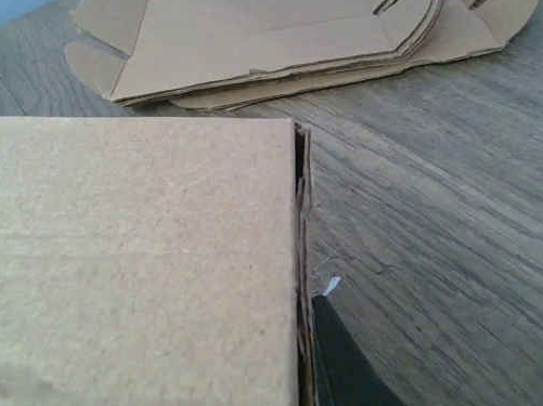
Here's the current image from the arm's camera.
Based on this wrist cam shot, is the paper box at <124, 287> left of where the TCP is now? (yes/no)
yes

